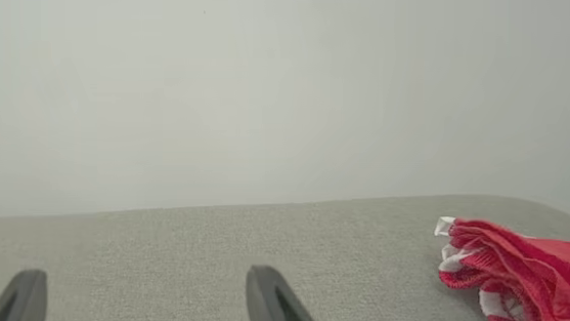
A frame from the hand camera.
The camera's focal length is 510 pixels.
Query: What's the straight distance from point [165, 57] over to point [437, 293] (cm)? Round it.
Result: Just about 39 cm.
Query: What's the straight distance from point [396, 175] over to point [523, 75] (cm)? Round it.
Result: Just about 17 cm.
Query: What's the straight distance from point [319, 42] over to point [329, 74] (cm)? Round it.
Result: Just about 4 cm.
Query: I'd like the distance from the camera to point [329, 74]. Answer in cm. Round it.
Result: Approximately 62 cm.
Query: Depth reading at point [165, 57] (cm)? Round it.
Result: I'd say 58 cm.
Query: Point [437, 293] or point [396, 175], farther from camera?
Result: Looks like point [396, 175].
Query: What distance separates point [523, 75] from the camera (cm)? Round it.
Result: Estimated at 66 cm.
